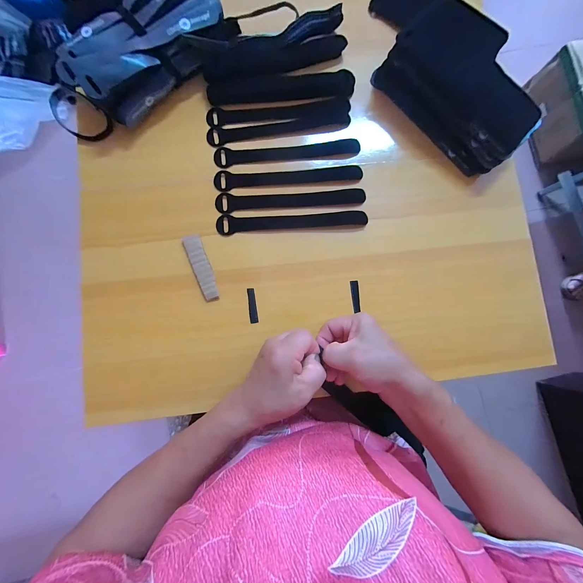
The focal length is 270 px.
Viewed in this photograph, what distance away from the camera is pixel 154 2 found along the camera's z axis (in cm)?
32.8

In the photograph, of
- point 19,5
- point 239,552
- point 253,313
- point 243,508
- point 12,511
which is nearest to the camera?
point 239,552

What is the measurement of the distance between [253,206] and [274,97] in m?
0.162

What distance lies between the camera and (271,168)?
37.5 centimetres

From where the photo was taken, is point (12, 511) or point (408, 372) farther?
point (12, 511)

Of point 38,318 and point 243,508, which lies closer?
point 243,508

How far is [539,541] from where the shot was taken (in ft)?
0.779

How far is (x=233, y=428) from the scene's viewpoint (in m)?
0.259

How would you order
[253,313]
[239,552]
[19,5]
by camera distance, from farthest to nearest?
[19,5]
[253,313]
[239,552]

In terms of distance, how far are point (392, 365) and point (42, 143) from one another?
121.5cm

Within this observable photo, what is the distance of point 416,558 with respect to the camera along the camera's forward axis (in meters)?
0.173

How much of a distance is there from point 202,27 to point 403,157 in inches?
12.01

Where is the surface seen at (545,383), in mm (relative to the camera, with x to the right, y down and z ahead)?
(844, 305, 896)

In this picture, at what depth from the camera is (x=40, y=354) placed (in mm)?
933

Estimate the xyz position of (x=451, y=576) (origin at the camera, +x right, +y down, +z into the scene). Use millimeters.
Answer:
(96, 171, 162)

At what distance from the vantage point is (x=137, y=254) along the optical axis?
1.082 feet

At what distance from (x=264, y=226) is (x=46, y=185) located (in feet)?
3.189

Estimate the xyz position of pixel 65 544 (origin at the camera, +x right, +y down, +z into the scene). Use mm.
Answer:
(-202, 226, 241)

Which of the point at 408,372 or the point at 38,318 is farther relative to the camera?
the point at 38,318

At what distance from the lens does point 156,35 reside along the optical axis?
1.084 feet

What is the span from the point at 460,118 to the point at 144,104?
0.407 meters

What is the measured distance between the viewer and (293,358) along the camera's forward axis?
257 mm
